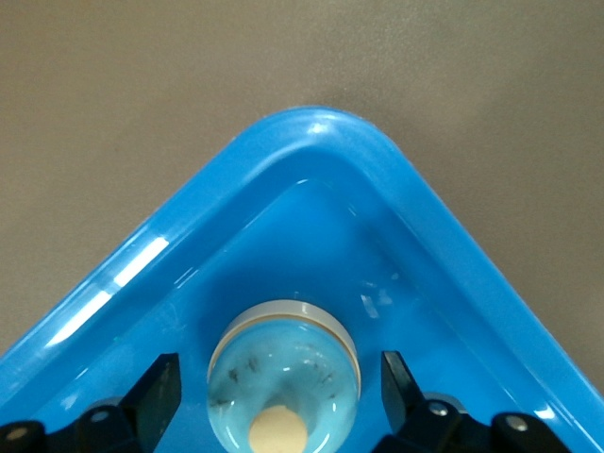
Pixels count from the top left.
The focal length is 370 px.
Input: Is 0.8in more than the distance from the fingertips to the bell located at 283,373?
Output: no
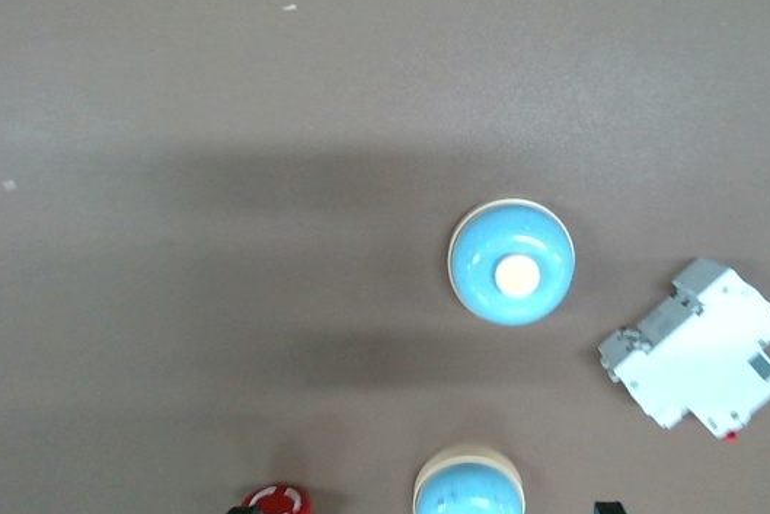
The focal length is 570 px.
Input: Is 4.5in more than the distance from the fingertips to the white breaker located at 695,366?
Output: no
